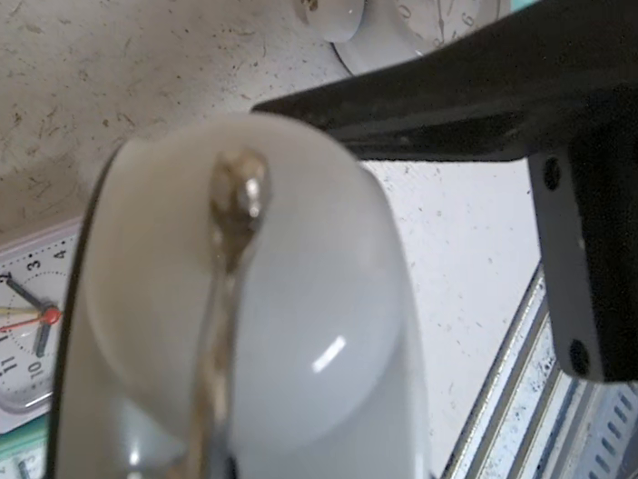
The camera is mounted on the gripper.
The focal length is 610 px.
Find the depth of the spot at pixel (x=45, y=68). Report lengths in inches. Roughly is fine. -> 9 inches
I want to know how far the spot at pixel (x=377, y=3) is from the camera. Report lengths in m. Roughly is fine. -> 0.27 metres
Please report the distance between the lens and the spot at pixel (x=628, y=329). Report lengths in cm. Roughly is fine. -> 13 centimetres
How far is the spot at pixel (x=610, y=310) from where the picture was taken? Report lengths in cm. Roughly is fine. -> 13 centimetres
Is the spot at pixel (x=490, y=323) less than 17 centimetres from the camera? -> Nope
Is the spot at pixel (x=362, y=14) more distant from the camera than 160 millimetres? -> Yep
